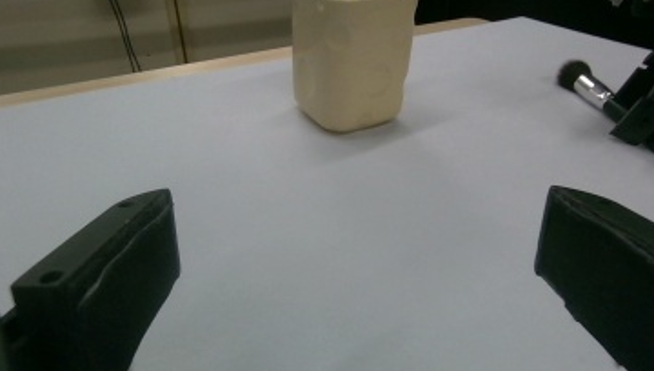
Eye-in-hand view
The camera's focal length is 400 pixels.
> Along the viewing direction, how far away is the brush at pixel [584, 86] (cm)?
40.3
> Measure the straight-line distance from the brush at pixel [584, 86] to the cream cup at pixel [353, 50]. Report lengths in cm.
26.9
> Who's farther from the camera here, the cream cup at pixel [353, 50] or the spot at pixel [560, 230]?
cream cup at pixel [353, 50]
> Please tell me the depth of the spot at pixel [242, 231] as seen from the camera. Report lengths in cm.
23.9
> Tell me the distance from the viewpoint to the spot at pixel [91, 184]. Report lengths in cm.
27.1
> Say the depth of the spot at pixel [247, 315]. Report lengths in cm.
19.3
